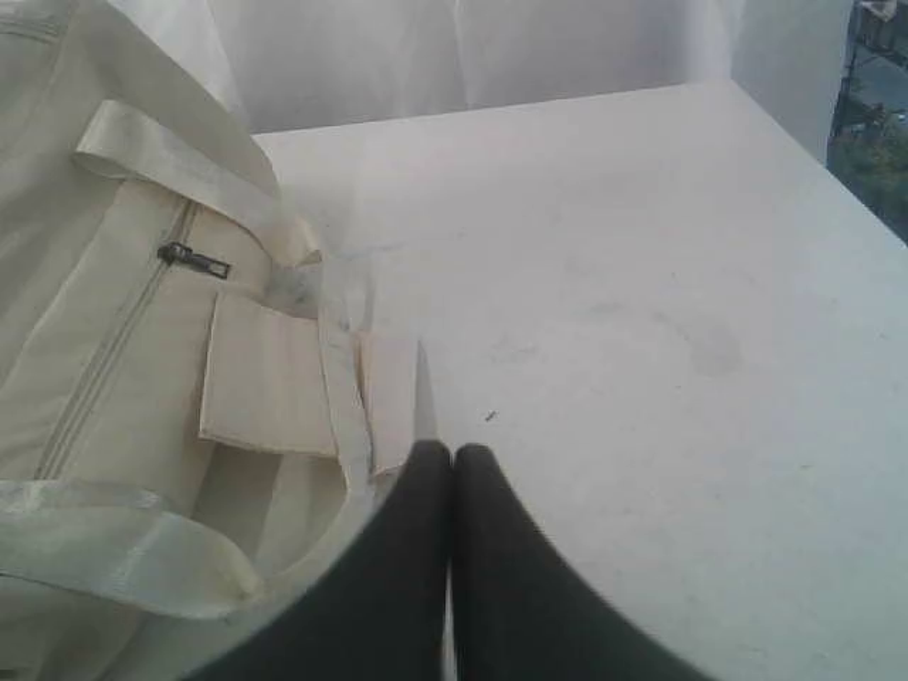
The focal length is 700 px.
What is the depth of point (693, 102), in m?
0.665
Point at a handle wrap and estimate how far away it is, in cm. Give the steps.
Location: (271, 375)
Opposite edges: (205, 370), (323, 381)
Size in the image = sqrt((323 - 205)**2 + (381 - 370)**2) = 119 px
Actual size ~ 6.1 cm
Depth = focal length * actual size / size in the image = 700 * 6.1 / 119 = 35.9 cm
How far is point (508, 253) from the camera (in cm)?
48.9
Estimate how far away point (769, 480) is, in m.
0.310
